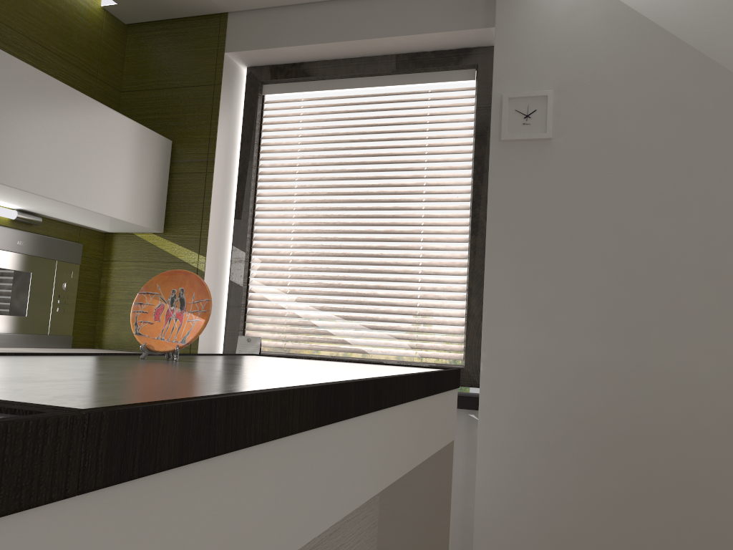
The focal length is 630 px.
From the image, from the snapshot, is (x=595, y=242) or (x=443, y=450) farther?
(x=595, y=242)

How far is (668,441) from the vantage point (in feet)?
6.82

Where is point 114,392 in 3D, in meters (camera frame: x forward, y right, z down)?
(0.61, -0.24, 0.11)

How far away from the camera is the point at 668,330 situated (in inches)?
83.4

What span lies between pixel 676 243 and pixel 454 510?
124 centimetres

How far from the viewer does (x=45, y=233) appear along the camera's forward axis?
8.77 feet

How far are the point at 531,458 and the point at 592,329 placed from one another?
0.49m

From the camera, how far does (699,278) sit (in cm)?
211

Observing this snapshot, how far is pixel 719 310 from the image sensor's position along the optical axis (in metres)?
2.08

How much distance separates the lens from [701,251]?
2.12 meters

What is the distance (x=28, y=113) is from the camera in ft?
7.13

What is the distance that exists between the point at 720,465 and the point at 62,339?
2577 millimetres

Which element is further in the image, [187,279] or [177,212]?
[177,212]

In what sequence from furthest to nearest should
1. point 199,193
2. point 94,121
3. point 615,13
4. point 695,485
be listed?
point 199,193
point 94,121
point 615,13
point 695,485

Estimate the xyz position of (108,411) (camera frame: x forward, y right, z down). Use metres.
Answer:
(0.44, -0.18, 0.09)

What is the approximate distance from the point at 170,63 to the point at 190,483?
9.36 feet

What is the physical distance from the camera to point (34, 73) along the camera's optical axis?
2.19 m

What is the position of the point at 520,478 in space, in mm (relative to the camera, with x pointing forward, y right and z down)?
(2205, 536, 707)

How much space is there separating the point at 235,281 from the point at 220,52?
106cm

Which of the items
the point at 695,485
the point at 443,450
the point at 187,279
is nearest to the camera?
the point at 187,279

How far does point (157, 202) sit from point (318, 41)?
1.01 m

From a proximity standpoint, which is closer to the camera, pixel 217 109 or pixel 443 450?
pixel 443 450

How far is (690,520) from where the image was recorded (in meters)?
2.03
